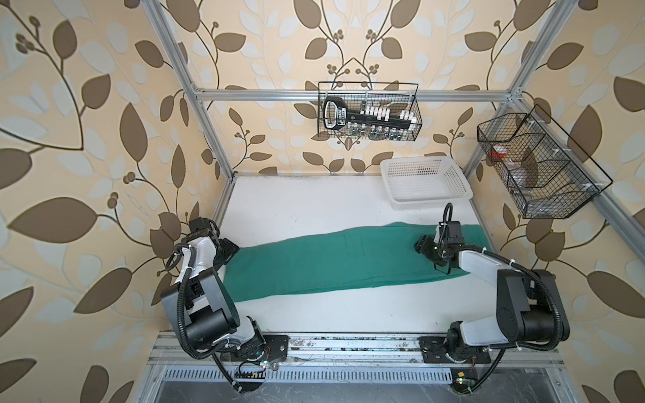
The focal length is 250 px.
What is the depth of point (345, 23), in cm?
76.8
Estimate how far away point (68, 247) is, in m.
0.514
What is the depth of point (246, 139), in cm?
111.0
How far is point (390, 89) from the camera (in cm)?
92.9
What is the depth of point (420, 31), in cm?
78.9
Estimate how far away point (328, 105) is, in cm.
83.5
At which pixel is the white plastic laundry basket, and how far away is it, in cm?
(411, 182), 119.5 cm
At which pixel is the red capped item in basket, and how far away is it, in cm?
(497, 150), 89.0 cm
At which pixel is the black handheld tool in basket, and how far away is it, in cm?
(336, 114), 86.0 cm
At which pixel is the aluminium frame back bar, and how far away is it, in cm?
(203, 95), 92.8 cm
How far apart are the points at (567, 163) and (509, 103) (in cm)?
35.4
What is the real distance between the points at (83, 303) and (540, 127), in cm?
130.8
